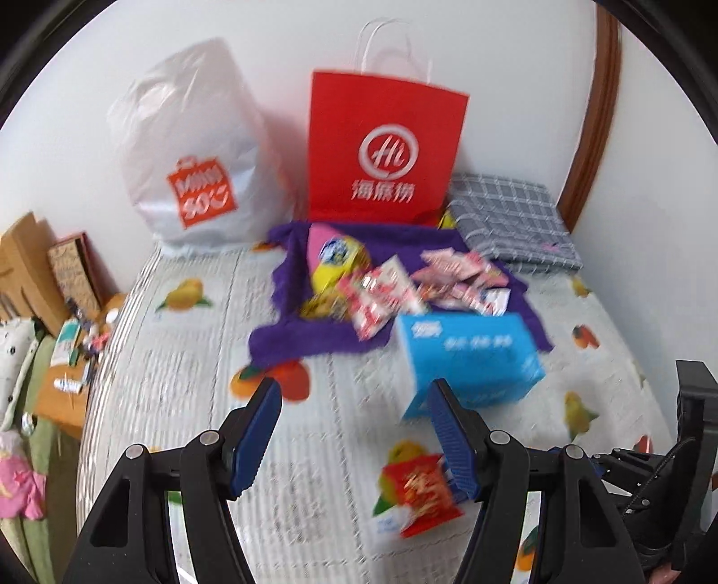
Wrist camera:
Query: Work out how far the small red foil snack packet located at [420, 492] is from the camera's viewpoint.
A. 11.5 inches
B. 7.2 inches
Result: B
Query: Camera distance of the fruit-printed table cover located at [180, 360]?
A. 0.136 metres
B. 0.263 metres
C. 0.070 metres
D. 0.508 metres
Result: B
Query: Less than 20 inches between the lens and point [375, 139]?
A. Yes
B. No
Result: A
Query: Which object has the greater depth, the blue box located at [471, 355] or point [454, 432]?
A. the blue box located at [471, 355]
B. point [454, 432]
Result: A
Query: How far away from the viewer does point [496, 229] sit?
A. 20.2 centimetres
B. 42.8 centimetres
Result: B
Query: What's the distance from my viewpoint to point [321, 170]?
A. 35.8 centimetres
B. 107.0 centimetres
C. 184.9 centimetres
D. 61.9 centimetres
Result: A
